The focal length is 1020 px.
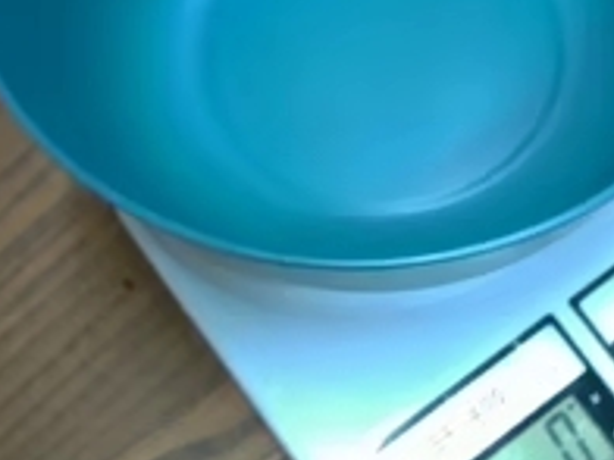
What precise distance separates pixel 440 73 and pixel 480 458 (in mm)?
98

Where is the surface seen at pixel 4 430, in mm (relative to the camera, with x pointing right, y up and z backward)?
(-78, -54, -286)

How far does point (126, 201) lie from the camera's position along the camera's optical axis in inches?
7.54

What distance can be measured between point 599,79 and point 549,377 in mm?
76

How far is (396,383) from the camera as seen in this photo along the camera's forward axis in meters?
0.253

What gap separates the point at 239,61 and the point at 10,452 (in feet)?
0.392

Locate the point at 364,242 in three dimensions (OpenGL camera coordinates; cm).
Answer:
(1.4, -0.3, -24.3)

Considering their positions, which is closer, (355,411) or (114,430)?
(355,411)

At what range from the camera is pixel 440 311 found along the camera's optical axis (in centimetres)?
25.6

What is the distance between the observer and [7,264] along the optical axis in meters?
0.304

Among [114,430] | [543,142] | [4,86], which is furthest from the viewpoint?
[114,430]

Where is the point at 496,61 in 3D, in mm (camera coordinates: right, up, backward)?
(49, 44, -261)

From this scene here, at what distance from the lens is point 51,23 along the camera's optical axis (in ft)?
0.786

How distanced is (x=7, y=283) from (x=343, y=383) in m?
0.105

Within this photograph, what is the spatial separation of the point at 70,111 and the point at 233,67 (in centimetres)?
5.4

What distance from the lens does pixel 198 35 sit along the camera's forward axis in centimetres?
27.3

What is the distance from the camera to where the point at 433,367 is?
25.3cm

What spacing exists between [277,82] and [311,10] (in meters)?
0.022

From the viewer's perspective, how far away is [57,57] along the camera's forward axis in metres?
0.237

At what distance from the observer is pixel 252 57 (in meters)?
0.270

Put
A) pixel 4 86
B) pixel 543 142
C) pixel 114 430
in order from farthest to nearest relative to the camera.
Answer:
pixel 114 430 → pixel 543 142 → pixel 4 86

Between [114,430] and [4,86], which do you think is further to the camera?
[114,430]
